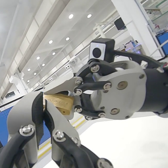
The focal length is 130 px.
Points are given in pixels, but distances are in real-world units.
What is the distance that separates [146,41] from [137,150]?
6.765 metres

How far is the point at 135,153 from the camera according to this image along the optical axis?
0.401 metres

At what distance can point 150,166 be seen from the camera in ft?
1.086

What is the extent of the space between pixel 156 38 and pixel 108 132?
681.8 centimetres

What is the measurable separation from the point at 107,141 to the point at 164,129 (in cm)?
19.3

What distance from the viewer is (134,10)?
6.009 m

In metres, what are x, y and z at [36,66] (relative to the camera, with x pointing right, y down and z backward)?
(-3.481, -1.358, -9.073)

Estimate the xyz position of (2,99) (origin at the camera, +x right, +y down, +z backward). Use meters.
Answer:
(-5.895, 1.048, -7.985)

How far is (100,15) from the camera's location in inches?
325.91

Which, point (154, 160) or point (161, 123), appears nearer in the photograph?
point (154, 160)

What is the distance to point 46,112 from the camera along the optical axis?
0.382 feet

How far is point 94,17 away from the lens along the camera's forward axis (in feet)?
27.611

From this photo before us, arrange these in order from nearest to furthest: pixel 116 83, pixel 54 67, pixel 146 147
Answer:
pixel 116 83 < pixel 146 147 < pixel 54 67

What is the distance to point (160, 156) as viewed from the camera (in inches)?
13.96

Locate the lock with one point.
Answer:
[59, 105]

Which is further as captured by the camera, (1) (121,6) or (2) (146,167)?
(1) (121,6)

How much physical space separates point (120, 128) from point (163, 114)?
1.428 ft

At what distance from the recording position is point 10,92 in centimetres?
820.0
